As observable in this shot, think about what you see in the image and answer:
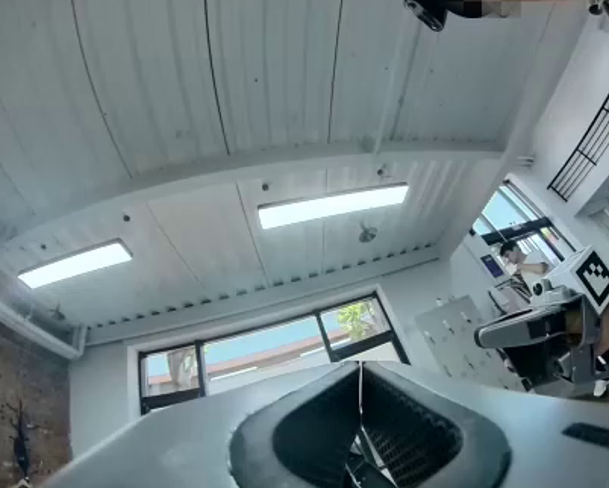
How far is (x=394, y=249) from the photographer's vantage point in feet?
10.259

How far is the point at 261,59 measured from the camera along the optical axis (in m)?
1.159

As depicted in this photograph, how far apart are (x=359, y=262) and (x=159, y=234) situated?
2.409 meters

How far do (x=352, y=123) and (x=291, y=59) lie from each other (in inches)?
24.78

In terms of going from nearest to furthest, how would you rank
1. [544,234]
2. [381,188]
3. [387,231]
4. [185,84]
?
[185,84] < [381,188] < [387,231] < [544,234]

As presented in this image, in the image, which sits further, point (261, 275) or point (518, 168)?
point (518, 168)

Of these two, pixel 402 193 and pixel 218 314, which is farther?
pixel 218 314

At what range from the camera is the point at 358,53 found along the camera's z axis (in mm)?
1198

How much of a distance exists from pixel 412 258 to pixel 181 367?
3.708 m

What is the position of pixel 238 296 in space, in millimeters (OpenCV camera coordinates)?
(-870, 672, 2981)

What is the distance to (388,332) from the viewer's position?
293.9 cm

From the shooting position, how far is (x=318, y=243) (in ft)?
8.432

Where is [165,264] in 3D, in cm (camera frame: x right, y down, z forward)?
(-139.5, 19.4, 221.6)

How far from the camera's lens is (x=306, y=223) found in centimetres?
229.2

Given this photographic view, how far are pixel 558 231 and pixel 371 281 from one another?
6240mm

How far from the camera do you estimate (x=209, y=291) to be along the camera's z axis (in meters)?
2.743

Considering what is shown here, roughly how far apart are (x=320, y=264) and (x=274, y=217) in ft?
4.616

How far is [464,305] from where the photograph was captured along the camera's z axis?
7.653 ft

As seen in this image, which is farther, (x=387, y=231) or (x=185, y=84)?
(x=387, y=231)

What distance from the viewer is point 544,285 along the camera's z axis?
187mm

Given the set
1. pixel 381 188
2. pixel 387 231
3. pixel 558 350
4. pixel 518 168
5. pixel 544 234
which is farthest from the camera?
pixel 518 168

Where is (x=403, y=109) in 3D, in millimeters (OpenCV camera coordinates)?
(729, -1065, 1529)

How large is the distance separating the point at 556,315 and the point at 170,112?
5.905ft
